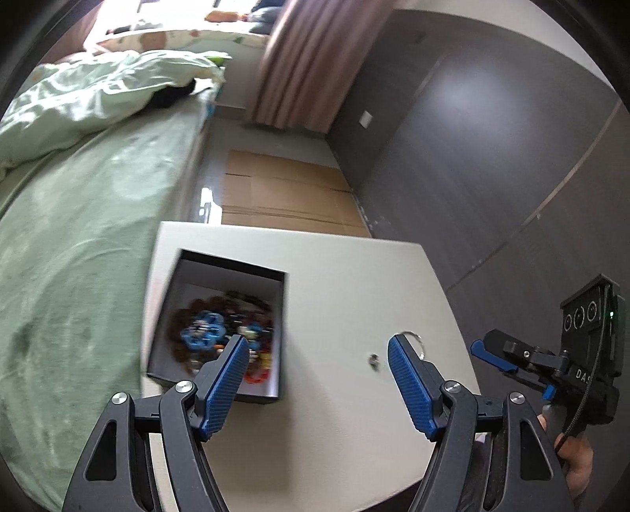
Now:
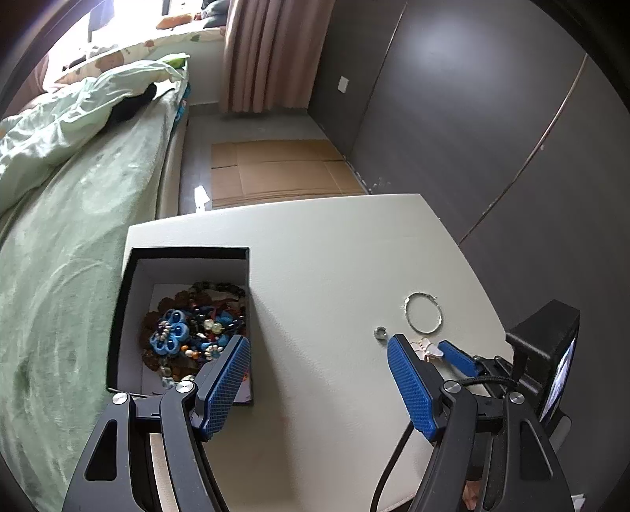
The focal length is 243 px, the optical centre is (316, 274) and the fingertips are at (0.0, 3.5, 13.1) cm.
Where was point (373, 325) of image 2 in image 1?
[367, 352]
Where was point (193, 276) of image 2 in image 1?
[226, 285]
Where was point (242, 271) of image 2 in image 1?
[273, 290]
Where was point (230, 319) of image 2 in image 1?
[261, 328]
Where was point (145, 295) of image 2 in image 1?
[177, 293]
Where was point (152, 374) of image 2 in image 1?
[178, 365]
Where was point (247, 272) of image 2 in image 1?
[280, 292]
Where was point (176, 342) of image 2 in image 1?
[214, 341]
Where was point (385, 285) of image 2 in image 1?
[381, 321]
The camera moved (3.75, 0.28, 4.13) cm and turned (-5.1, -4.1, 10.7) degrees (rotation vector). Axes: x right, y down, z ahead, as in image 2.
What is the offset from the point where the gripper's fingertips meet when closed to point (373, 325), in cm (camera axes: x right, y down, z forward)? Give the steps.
Same point in image 1: (367, 352)
Lens distortion: too large to triangulate
Depth by eye ≈ 22.7 cm
Right of the camera ≈ 5.5 cm
Down from the camera ≈ 5.0 cm
From the fingertips = (right, down, depth) − fingertips = (5.5, 5.0, 22.7) − (0.0, 3.5, 13.1) = (5.5, 1.5, 9.6) cm
Between the fingers? no
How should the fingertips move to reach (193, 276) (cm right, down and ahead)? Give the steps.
Same point in image 1: (226, 285)
Lens distortion: too large to triangulate
Depth by eye ≈ 19.2 cm
Right of the camera ≈ -10.7 cm
Down from the camera ≈ 0.2 cm
From the fingertips = (right, down, depth) − fingertips = (-10.7, 0.2, 19.2) − (0.0, 3.5, 13.1) = (-10.7, -3.3, 6.1) cm
Between the fingers? no
